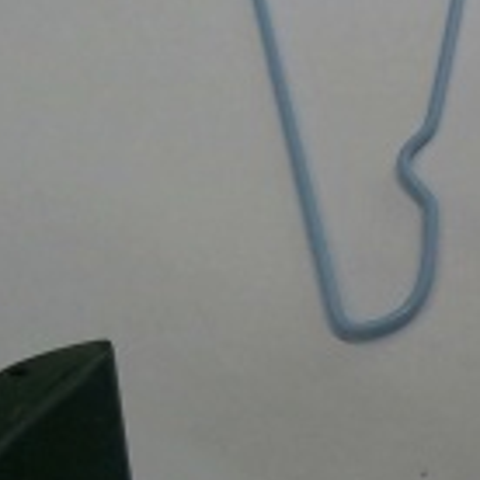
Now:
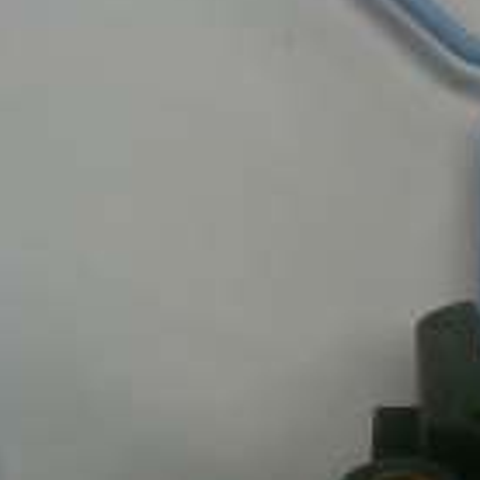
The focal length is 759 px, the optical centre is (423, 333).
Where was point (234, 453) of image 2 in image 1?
[354, 10]
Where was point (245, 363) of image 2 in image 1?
out of view
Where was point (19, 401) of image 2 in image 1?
[272, 2]
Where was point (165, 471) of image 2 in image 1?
[328, 16]
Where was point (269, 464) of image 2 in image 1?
[367, 12]
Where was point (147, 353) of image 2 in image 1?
out of view
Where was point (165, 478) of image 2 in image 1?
[328, 17]
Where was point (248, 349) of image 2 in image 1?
out of view
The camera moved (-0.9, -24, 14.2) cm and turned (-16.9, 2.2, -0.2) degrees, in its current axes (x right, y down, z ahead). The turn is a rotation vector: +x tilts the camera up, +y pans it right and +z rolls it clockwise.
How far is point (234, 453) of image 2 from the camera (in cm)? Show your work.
In image 1: (354, 10)
Lens distortion: small
Without the rotation = (354, 10) rotated by (16.9, -2.2, 0.2) degrees = (309, -306)
Parallax in y = -306 - 453 = -759 px
Pixels from centre = -306 - 333 = -639 px
Depth = (focal length · move down - pixels from centre · move ahead) / parallax = (759 · (-24) - (-639) · 14.2) / (-759) = (-18216 - (-9073.8)) / (-759) = -9142.2 / (-759) = 12.0 cm
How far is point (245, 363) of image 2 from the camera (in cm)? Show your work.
In image 1: out of view, so can't triangulate
Estimated depth ≈ 12.2 cm
